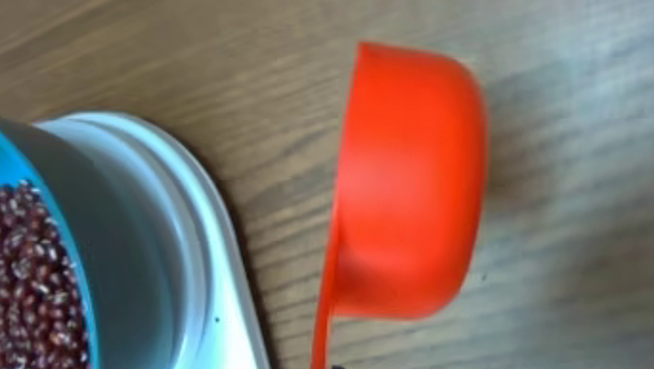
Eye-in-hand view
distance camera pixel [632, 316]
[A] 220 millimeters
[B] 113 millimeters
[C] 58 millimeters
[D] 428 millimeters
[A] 220 millimeters
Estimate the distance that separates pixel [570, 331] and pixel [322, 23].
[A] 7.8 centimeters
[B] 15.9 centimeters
[B] 15.9 centimeters
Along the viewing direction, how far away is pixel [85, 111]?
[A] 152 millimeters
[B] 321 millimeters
[B] 321 millimeters
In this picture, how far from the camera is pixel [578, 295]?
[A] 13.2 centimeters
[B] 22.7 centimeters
[B] 22.7 centimeters
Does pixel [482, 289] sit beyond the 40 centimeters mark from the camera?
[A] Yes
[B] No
[B] No
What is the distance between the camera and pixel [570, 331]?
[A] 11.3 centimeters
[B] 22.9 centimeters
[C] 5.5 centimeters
[B] 22.9 centimeters
